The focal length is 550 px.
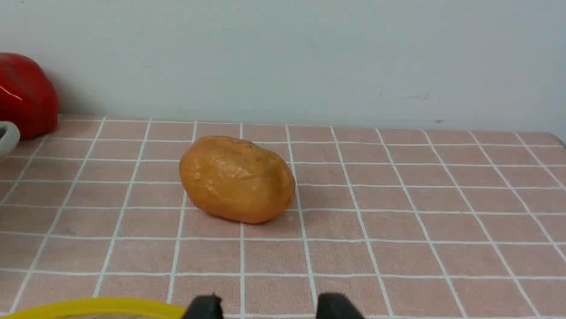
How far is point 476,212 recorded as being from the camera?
0.423 m

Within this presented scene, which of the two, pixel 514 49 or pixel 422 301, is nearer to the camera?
pixel 422 301

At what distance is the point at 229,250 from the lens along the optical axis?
0.374 meters

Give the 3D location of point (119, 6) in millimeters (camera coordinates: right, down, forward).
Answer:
(-146, -136, 493)

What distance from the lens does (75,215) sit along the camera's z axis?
0.401 metres

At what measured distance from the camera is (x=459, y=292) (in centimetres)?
34.8

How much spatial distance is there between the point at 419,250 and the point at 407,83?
204 millimetres

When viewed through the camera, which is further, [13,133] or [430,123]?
[430,123]

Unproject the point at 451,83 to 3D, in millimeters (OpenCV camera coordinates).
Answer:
(159, -71, 535)

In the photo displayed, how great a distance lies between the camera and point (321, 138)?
517mm

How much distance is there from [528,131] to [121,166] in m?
0.391

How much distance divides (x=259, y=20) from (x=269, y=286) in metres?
0.257

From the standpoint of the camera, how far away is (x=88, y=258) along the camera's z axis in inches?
14.20

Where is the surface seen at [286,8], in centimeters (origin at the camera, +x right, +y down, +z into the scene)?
(0.3, -13.3, 49.5)

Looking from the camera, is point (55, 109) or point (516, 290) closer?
point (516, 290)

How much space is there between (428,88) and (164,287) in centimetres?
32.7

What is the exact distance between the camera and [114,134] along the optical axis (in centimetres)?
51.0

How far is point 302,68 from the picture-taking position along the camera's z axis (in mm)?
526

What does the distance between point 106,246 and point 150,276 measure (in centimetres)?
4.7

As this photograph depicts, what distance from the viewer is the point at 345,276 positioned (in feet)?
1.171

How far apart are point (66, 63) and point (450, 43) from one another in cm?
35.8
